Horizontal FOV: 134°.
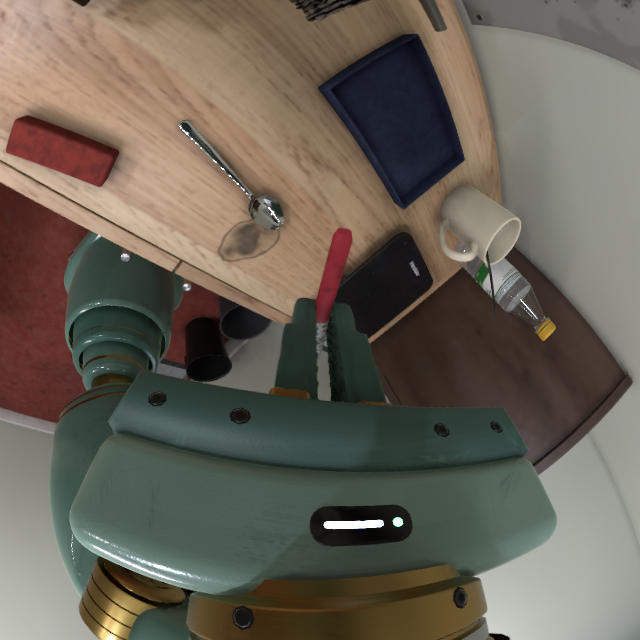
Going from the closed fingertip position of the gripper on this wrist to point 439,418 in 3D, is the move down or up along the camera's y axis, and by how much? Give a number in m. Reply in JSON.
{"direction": "down", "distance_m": 0.029}

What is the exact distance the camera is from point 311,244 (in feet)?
0.997

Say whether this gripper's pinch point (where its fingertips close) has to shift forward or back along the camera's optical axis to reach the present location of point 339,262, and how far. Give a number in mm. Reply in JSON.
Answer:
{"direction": "back", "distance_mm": 36}

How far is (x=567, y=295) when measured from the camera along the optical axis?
360mm

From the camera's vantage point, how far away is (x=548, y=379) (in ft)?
1.152

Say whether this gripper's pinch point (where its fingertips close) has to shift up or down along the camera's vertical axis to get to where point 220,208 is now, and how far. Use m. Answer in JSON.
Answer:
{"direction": "up", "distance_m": 0.101}

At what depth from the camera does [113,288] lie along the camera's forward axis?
1.696 ft

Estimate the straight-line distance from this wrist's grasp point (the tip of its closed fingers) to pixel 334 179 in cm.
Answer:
17.2

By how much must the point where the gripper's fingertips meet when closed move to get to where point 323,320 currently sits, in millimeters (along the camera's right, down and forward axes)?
(1, 3, 0)

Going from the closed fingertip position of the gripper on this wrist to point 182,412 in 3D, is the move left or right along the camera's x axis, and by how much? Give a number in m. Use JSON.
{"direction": "left", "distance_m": 0.031}

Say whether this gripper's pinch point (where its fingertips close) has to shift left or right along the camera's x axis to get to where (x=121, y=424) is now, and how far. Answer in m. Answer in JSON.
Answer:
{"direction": "left", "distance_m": 0.044}

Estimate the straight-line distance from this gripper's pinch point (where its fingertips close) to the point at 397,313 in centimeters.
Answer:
34.3

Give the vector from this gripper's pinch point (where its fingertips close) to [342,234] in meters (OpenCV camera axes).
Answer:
(0.009, -0.032, -0.047)

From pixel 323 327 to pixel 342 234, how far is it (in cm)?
6.8

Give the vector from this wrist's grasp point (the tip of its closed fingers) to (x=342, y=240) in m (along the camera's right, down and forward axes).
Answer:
(0.009, -0.030, -0.045)

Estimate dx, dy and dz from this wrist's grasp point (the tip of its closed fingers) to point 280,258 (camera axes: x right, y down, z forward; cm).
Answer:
(-4.5, -6.7, 14.8)

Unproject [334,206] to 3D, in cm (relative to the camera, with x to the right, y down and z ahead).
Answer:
(1.6, -12.2, 27.6)

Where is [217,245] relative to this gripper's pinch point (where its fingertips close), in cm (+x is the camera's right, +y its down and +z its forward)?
(-10.3, -7.2, 10.1)
